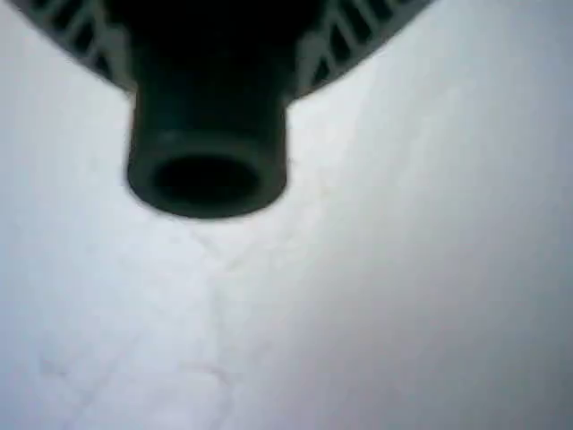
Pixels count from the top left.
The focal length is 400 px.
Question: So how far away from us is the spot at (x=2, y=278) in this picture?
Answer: 20.1 cm

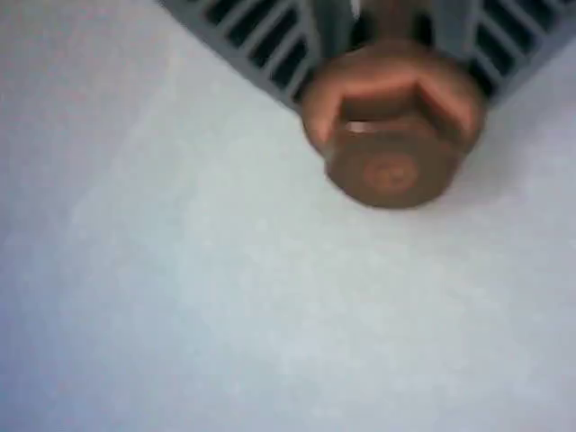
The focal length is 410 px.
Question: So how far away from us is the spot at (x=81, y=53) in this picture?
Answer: 11.2 cm

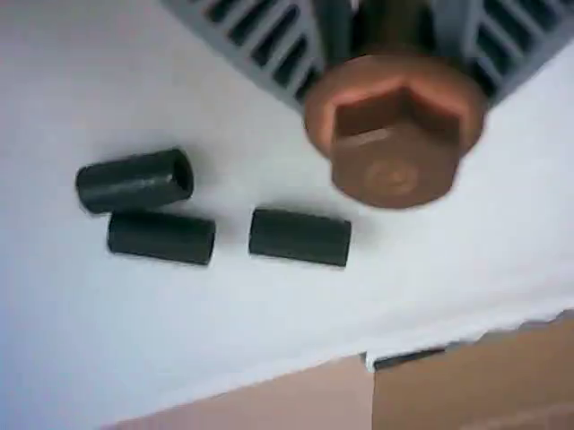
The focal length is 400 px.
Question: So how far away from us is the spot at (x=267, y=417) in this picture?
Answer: 21.7 cm

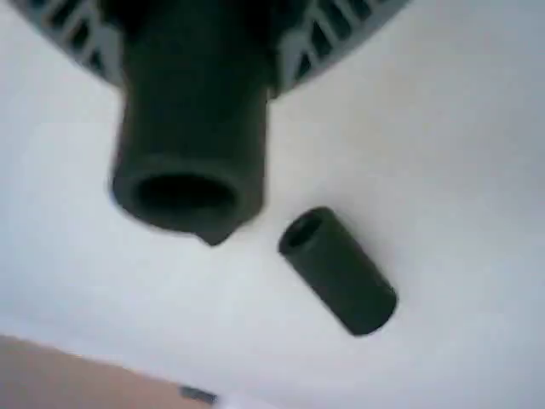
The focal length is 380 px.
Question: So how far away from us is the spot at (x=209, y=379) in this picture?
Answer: 18.8 cm

